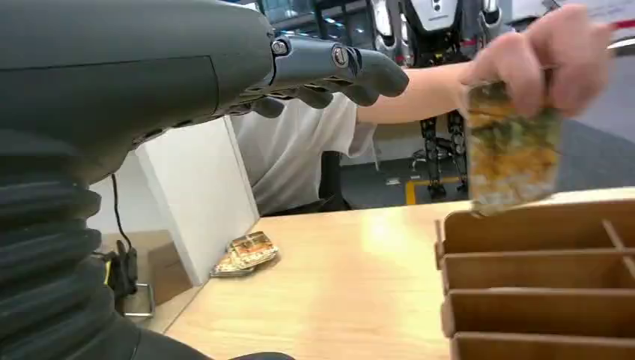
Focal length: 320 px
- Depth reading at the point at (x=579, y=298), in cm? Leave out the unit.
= 17.2
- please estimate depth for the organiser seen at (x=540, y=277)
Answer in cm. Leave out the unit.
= 19.7
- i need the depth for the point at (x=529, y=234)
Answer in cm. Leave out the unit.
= 21.9
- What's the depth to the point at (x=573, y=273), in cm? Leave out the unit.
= 19.1
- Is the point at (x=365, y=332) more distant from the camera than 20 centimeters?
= Yes.
